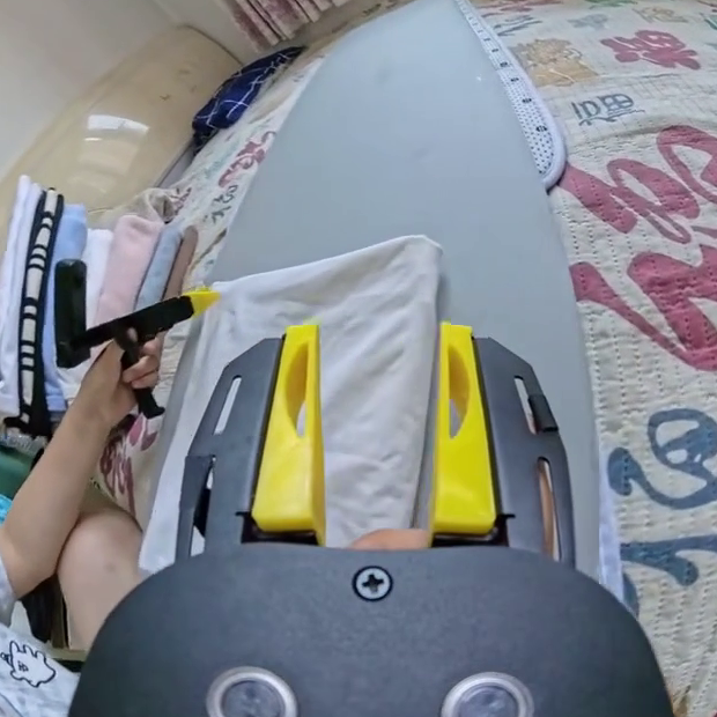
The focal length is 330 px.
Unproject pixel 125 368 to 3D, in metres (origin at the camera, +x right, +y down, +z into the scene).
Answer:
(-0.278, 0.016, 0.335)

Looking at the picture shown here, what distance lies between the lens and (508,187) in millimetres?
243

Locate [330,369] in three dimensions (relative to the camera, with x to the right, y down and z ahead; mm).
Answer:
(-23, 9, 262)

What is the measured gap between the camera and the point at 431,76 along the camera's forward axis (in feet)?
1.268

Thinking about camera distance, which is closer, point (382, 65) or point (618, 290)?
point (618, 290)

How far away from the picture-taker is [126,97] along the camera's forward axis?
99.1cm

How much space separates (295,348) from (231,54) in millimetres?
2273

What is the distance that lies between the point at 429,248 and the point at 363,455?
166 millimetres

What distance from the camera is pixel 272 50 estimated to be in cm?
124.9

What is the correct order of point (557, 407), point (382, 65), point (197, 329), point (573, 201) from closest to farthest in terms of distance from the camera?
point (557, 407), point (573, 201), point (197, 329), point (382, 65)

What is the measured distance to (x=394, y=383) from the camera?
0.748 feet

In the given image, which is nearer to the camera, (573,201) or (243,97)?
(573,201)

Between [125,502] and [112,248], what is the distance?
466 millimetres

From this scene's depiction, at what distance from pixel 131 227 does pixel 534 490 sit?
0.747 metres

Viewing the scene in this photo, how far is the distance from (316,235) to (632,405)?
339 millimetres

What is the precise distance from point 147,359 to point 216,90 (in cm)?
171.0

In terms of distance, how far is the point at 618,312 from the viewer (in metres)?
0.178

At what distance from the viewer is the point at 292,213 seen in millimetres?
411

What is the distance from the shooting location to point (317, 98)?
2.005 ft

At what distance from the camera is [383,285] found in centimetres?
26.3

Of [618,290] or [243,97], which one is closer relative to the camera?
[618,290]

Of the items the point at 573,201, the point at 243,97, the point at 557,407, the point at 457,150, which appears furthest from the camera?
the point at 243,97

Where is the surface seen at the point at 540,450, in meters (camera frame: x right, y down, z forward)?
(0.044, 0.023, 0.070)
